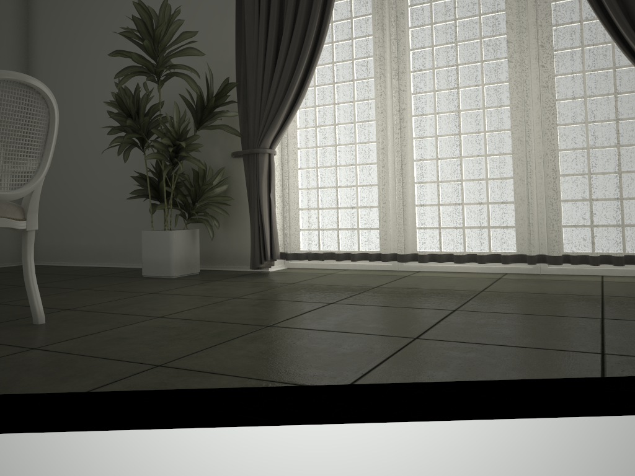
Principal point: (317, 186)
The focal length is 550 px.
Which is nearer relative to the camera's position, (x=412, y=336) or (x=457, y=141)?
(x=412, y=336)

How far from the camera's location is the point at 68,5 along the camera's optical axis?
559 centimetres

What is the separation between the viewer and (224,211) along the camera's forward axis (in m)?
4.33

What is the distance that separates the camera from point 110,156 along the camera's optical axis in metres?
5.24

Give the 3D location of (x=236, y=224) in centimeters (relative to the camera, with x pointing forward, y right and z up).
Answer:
(454, -67, -32)

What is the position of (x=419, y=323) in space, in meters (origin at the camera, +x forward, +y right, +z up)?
(2.19, 0.41, -0.55)

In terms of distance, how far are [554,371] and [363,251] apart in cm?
252

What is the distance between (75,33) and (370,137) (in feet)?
11.3

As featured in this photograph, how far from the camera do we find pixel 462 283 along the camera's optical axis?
10.9 ft

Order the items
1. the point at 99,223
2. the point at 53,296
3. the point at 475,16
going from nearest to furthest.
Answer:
the point at 53,296
the point at 475,16
the point at 99,223

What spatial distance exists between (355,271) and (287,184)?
84cm

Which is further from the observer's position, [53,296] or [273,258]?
[273,258]

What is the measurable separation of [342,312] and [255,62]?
2376 millimetres

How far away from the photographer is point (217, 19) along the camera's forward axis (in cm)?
470

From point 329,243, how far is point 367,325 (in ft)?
6.30

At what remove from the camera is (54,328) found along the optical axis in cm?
229

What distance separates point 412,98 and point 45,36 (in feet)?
13.5

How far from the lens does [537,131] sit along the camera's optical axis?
11.4ft

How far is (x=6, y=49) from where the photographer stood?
567 cm

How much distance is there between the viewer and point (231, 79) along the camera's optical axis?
4.61 metres

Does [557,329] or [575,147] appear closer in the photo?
[557,329]

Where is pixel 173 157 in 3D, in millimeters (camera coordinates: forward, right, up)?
(4052, -1063, 216)

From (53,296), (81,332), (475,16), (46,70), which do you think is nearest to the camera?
(81,332)
